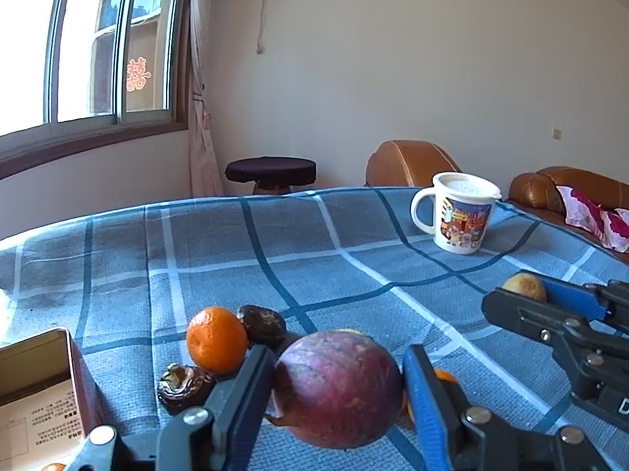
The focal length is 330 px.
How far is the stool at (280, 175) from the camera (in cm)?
210.7
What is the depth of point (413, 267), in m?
0.396
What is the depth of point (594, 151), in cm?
218.5
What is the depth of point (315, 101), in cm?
221.4
